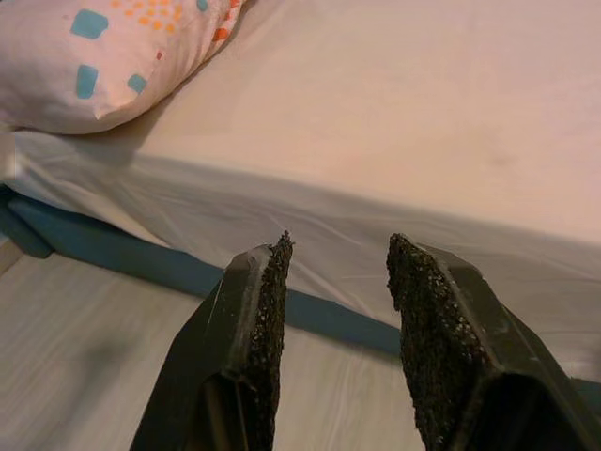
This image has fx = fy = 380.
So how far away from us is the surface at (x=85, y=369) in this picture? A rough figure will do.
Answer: 32 inches.
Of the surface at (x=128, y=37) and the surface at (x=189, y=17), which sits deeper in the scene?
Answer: The surface at (x=189, y=17).
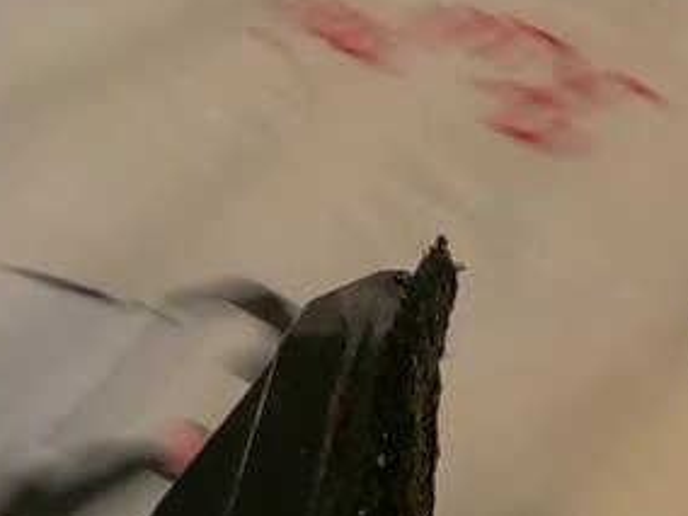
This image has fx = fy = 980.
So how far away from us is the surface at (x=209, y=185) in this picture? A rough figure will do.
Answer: 11 inches.
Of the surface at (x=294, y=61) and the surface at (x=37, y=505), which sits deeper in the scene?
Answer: The surface at (x=294, y=61).
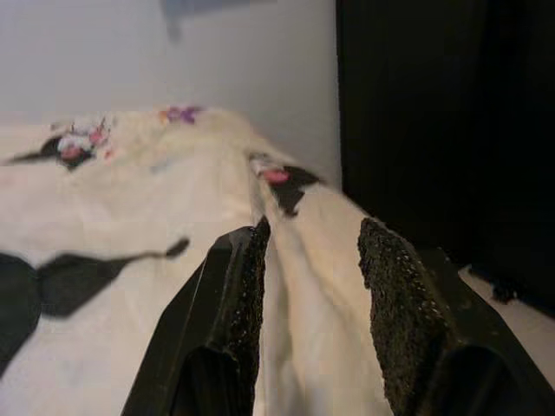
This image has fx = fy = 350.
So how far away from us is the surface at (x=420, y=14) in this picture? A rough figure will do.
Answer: 31 inches.
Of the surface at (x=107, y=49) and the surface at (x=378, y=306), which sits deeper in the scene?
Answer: The surface at (x=107, y=49).
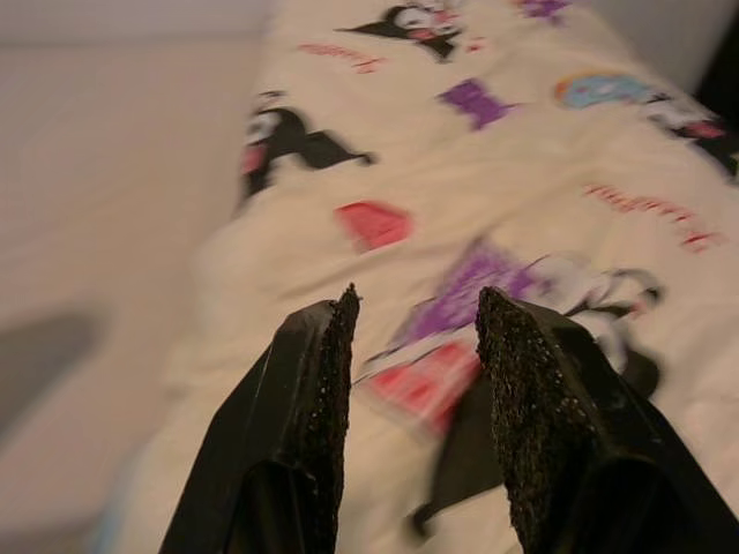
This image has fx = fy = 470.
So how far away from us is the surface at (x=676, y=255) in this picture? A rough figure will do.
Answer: 16 inches.
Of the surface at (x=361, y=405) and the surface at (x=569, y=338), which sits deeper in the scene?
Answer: The surface at (x=361, y=405).
